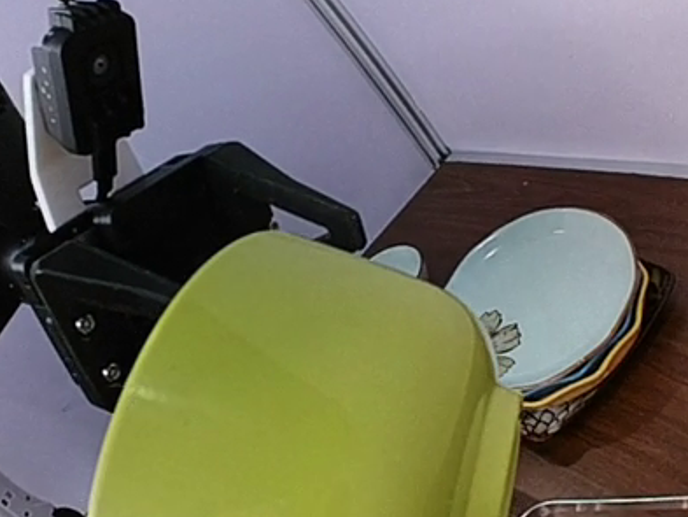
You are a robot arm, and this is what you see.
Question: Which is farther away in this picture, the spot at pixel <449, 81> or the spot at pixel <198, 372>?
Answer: The spot at pixel <449, 81>.

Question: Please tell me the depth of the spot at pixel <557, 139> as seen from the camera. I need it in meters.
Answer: 0.727m.

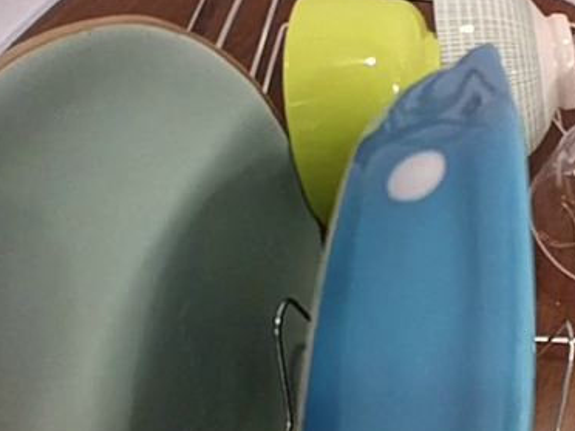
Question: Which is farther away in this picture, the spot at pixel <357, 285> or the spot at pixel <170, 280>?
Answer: The spot at pixel <170, 280>.

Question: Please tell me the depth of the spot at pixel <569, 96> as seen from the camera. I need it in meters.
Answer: 0.210m.

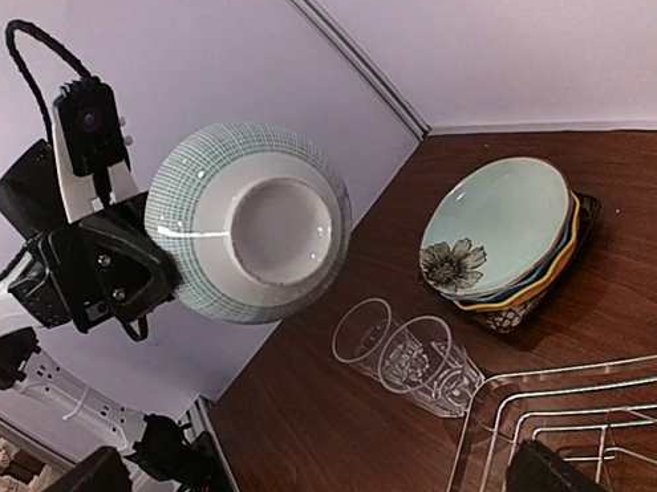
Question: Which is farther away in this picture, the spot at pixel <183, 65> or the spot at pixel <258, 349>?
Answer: The spot at pixel <258, 349>.

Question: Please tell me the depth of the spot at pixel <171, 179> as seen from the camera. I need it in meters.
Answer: 0.195m.

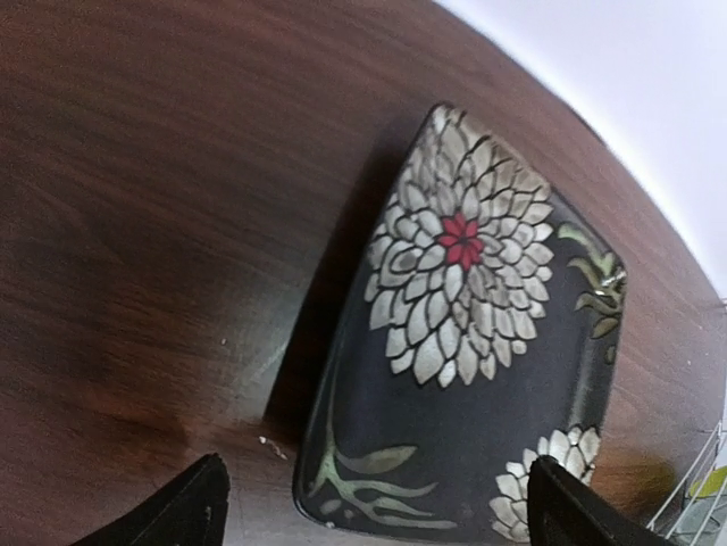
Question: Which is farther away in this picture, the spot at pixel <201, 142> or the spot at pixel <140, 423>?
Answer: The spot at pixel <201, 142>.

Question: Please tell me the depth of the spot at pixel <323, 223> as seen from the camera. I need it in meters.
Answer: 0.160m.

